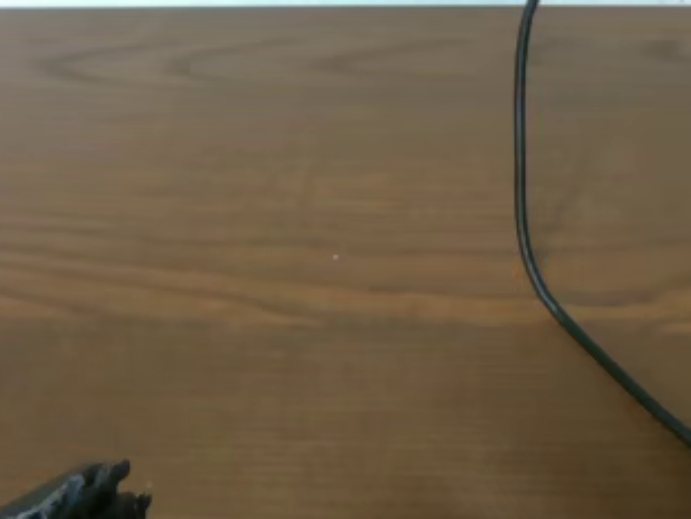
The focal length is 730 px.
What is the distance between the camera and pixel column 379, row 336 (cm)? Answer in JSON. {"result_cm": 29.8}
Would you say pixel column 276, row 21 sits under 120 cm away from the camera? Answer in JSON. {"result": true}
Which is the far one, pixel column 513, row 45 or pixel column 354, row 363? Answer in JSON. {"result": "pixel column 513, row 45"}
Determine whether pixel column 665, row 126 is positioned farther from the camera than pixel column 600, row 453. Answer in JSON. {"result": true}
